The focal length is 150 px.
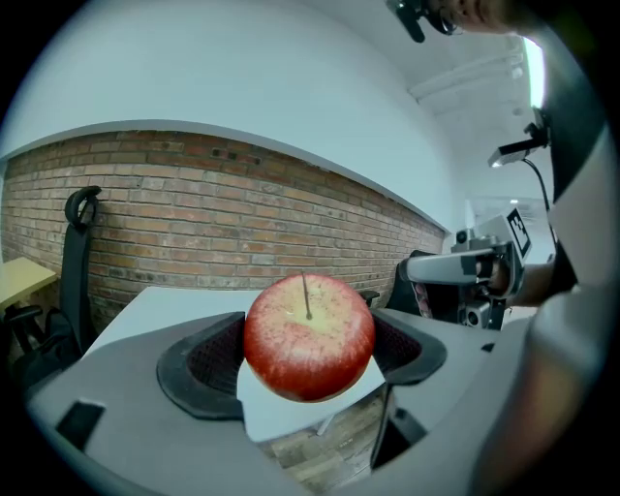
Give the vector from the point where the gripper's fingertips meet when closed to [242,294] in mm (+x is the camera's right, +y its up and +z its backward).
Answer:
(-308, -166, -496)

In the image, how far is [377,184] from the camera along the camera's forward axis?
2.643 ft

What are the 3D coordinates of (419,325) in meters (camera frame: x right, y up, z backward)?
(0.049, -0.035, -0.051)

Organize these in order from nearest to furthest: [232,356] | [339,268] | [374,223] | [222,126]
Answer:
[232,356] < [222,126] < [339,268] < [374,223]

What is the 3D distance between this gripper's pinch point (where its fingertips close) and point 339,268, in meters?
0.830

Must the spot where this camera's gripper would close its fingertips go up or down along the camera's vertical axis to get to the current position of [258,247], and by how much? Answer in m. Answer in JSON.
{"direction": "up", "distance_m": 0.048}

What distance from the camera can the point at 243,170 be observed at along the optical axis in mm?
572

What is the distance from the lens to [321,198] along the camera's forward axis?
0.776m

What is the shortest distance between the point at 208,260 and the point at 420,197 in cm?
163.8

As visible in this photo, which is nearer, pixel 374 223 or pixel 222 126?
pixel 222 126

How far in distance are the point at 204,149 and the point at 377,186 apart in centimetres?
94.6

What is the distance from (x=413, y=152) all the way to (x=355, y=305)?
151.8cm

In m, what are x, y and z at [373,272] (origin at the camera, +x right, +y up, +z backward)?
(0.509, -0.210, -1.098)

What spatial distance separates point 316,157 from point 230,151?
1.264ft

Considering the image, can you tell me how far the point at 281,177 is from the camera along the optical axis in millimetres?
657

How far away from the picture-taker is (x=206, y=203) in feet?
1.722

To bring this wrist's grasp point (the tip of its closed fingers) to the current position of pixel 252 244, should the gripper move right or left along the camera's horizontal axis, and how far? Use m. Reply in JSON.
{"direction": "left", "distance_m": 0.270}

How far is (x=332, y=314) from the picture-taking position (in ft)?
0.216

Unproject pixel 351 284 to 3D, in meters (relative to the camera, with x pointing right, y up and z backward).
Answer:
(0.294, -0.269, -0.991)

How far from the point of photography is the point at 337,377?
0.164 feet

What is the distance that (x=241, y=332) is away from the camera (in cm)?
7.0

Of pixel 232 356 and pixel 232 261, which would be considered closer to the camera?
pixel 232 356

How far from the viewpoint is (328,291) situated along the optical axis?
75 mm

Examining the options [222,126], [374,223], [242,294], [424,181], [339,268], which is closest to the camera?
[222,126]

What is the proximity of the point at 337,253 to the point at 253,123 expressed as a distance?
78.2 centimetres

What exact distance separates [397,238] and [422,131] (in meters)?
1.213

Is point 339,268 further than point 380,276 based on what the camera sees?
No
